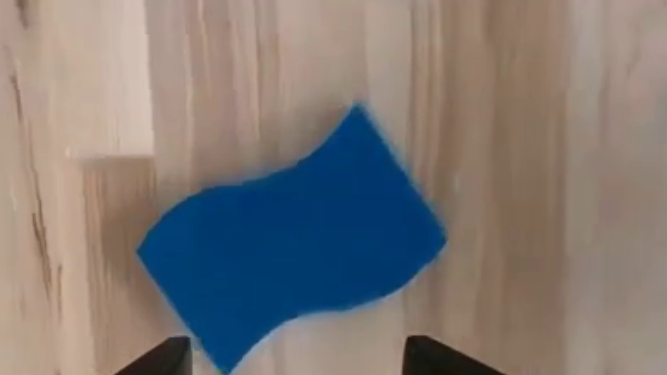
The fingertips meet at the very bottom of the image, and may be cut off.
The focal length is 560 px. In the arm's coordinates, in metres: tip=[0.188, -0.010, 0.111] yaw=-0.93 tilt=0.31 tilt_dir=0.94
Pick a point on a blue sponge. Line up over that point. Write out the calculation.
Blue sponge: pixel (305, 241)
Where the gripper would land: (306, 293)
Gap right in the image: about -0.001 m
Gap up in the image: about 0.020 m
Image right, in the arm's axes = (cos(yaw), sin(yaw)) = (cos(-0.93), sin(-0.93)) = (0.598, -0.802)
Image up, in the arm's axes = (-sin(yaw), cos(yaw)) = (0.802, 0.598)
Move = gap right * image right + gap up * image up = -0.001 * (0.598, -0.802) + 0.020 * (0.802, 0.598) = (0.015, 0.013) m
Target = tip + move = (0.188, -0.010) + (0.015, 0.013) = (0.203, 0.003) m
Length of the move = sqrt(0.015^2 + 0.013^2) = 0.01985 m
Lined up before moving (within 0.02 m)? 0.01985 < 0.02, so yes
